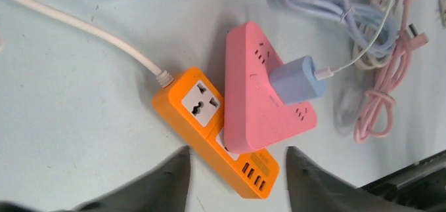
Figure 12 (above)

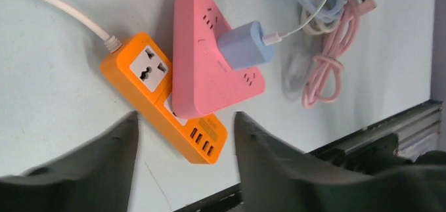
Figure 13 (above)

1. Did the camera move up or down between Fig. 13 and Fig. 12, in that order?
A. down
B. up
B
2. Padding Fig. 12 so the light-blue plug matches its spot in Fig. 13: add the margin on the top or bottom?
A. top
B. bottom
B
